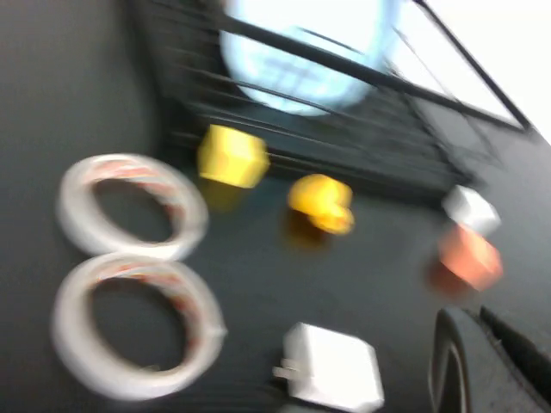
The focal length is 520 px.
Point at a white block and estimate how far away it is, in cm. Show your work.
Location: (466, 206)
Edge pixels: (461, 224), (483, 198)
Apparent size = sqrt((483 - 461)**2 + (224 - 198)**2) = 34 px
Physical size ~ 4.5 cm
Distance from the camera = focal length * physical size / apparent size = 520 * 4.5 / 34 = 68.8 cm
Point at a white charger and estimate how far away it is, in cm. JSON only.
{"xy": [330, 367], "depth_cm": 35.2}
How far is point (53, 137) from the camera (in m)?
0.408
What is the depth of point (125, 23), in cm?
57.6
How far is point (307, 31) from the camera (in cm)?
57.9
